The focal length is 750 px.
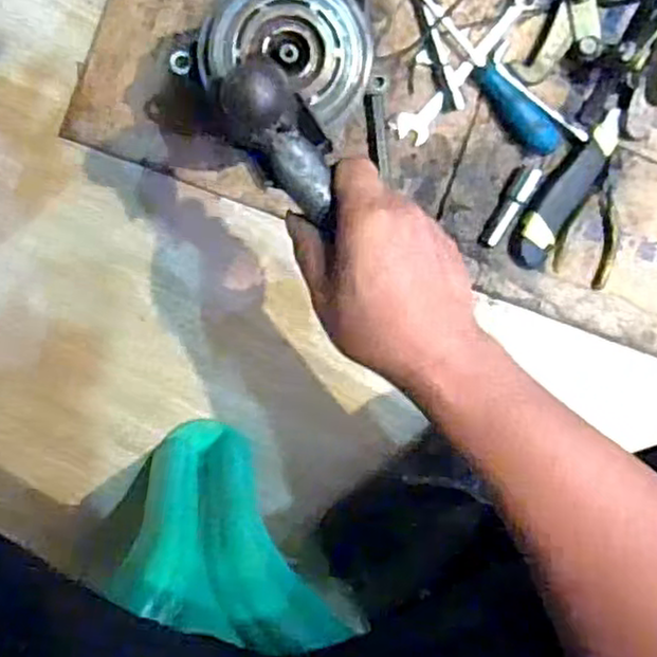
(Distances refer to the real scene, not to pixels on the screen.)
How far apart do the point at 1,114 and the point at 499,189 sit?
0.445 m

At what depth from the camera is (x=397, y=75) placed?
0.645 m

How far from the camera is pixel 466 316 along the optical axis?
392 mm

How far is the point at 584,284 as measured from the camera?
0.717 m

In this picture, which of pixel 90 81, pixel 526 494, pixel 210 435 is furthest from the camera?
pixel 210 435

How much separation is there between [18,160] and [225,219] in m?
0.185

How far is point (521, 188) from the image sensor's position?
68.0 cm

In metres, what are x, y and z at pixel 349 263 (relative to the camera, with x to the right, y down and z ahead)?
(0.010, -0.033, 0.377)

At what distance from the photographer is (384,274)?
1.209ft

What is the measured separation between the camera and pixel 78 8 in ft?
1.975

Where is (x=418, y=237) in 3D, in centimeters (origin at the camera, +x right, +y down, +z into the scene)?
(4.5, -4.7, 38.1)

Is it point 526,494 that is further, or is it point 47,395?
point 47,395

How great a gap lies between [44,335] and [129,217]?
12.8cm

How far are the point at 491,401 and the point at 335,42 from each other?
0.864ft

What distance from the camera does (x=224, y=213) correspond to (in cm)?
65.2

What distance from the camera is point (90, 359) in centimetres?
66.4

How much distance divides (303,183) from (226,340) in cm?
30.3

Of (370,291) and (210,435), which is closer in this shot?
(370,291)

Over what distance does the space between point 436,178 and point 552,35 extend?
6.38 inches

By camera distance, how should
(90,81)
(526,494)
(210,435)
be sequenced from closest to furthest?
(526,494) < (90,81) < (210,435)

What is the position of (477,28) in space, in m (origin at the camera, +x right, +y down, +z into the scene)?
(0.134, -0.269, 0.653)

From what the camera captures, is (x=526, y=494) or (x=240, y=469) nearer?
(x=526, y=494)

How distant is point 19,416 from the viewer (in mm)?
659
